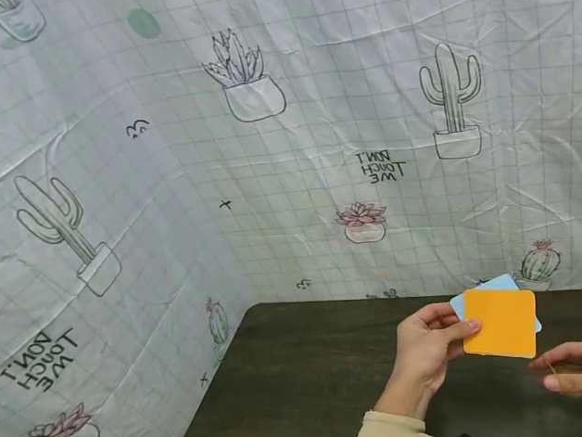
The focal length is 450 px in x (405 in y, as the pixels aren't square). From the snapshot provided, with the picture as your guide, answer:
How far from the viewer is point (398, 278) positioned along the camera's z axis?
736 mm

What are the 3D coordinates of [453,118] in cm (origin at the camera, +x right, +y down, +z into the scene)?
(20.1, -13.9, 52.9)

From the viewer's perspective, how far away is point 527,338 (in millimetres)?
454

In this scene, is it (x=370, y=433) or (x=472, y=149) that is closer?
(x=370, y=433)

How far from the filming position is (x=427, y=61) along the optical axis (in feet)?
1.628

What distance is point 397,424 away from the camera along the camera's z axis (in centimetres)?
43.0

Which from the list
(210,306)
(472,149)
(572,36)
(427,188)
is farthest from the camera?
(210,306)

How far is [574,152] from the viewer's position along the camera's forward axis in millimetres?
502

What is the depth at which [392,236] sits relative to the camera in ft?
2.255

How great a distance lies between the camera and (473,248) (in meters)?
0.655

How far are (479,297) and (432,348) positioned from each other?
0.295 ft

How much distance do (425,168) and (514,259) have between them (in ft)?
0.741

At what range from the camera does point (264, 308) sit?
2.820 feet

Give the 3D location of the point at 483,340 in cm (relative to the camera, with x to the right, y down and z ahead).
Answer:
(21.8, 15.5, 47.9)

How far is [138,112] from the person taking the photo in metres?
0.644

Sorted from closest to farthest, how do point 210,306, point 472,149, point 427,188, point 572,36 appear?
point 572,36 < point 472,149 < point 427,188 < point 210,306

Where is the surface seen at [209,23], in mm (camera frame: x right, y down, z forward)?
(-92, -251, 550)

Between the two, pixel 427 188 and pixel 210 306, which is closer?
pixel 427 188

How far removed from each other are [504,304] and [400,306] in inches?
11.93

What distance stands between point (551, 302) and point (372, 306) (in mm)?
303

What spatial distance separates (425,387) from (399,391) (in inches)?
1.33

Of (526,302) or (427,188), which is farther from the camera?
(427,188)

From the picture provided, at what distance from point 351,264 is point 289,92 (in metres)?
0.325
